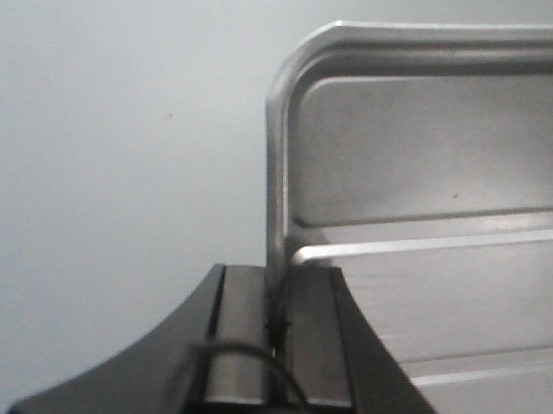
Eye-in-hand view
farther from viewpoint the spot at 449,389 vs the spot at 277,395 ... The spot at 449,389
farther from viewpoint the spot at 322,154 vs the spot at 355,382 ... The spot at 322,154
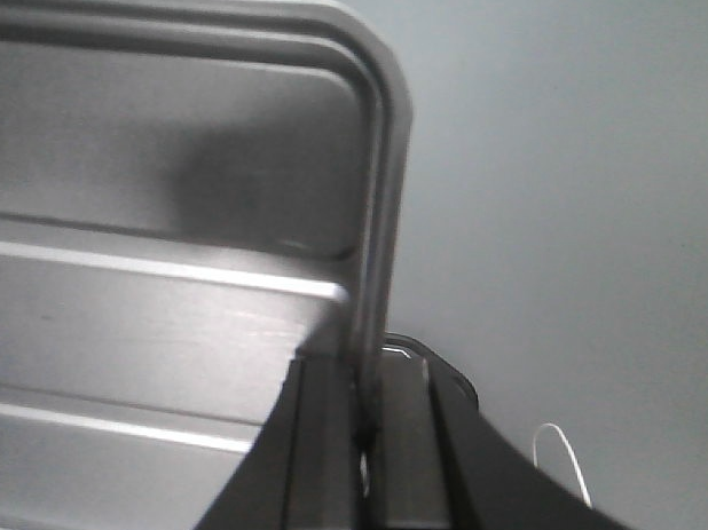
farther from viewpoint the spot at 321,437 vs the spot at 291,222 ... The spot at 291,222
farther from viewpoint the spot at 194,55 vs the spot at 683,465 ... The spot at 683,465
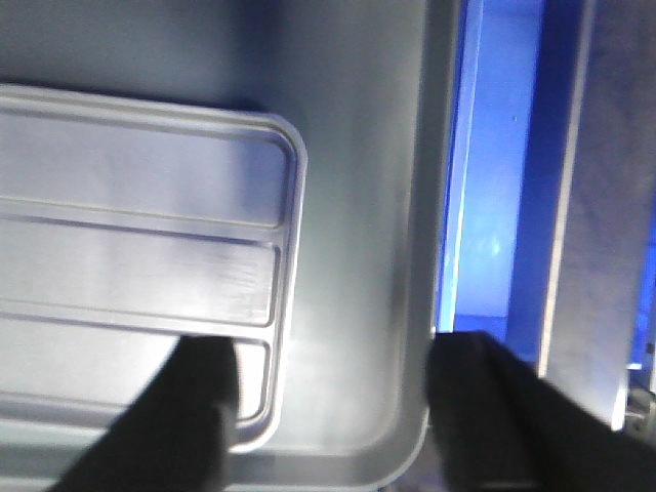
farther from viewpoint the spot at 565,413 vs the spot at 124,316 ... The spot at 124,316
